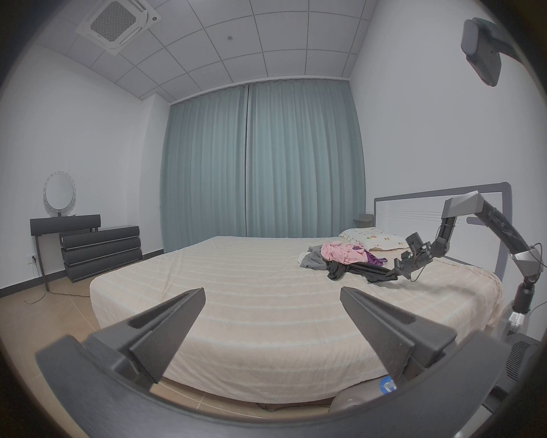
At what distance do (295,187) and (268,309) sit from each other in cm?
171.3

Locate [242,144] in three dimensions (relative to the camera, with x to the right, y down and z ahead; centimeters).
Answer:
(-45.7, -109.5, 200.6)

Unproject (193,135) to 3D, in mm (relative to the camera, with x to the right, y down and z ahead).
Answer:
(-1346, -1396, 2104)

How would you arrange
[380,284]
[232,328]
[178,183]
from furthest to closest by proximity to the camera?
[178,183] → [380,284] → [232,328]

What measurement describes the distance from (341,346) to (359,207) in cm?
199.0

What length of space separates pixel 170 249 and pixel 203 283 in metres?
2.278

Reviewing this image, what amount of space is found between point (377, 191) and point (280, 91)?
2069mm

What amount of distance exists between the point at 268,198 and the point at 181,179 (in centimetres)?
152.9

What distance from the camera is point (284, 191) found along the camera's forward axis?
1979mm

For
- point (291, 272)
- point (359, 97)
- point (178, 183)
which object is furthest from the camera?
point (178, 183)

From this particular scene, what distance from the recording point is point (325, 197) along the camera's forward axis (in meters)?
1.925

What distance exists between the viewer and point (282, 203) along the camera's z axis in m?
1.991

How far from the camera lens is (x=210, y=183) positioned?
6.903 feet

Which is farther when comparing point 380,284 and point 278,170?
point 278,170

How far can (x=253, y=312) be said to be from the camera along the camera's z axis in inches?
16.64

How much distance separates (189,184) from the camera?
215.4cm

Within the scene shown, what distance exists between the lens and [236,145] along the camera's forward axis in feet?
6.619

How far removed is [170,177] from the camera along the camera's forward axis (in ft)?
7.219

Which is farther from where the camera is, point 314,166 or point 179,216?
point 179,216

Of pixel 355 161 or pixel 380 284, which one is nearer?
pixel 380 284

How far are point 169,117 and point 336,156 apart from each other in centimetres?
314.8

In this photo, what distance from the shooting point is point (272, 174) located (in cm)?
198.4

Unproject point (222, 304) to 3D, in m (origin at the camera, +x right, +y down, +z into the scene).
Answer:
(-0.177, 0.297, 0.453)
